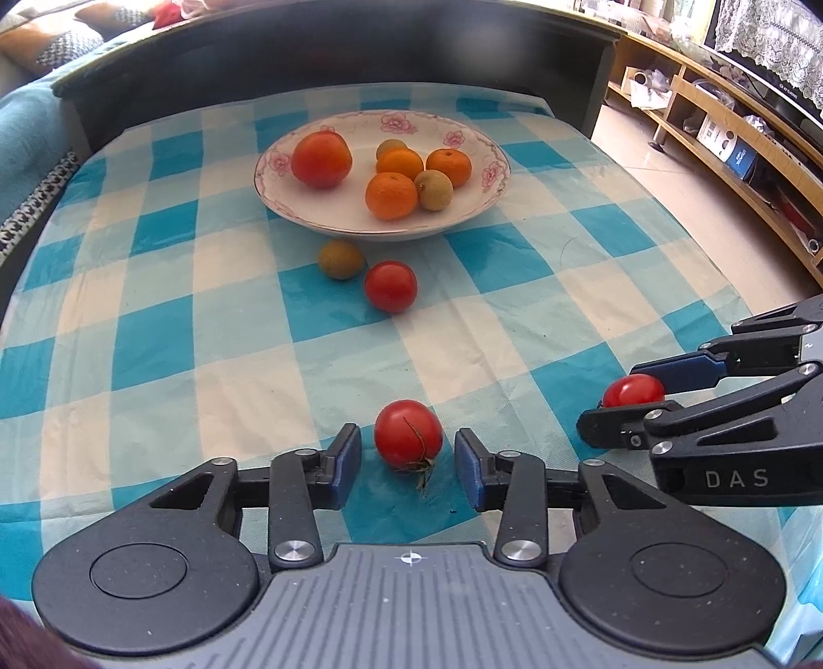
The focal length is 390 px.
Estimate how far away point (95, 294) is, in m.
0.200
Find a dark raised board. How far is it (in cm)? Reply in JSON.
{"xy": [334, 56], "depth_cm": 29.5}
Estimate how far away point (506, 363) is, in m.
0.196
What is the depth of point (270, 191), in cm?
23.3
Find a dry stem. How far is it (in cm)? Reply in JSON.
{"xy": [424, 468], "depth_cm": 15.2}
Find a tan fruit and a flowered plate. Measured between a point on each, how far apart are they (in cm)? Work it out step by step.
Tan fruit: pixel (340, 260), depth ≈ 21.2 cm
Flowered plate: pixel (383, 234), depth ≈ 19.9 cm
Difference across the image ≈ 2.7 cm
Depth difference = 21.2 - 19.9 = 1.3 cm
Straight-line distance = sqrt(difference across the image^2 + depth difference^2) = sqrt(2.7^2 + 1.3^2) = 3.0 cm
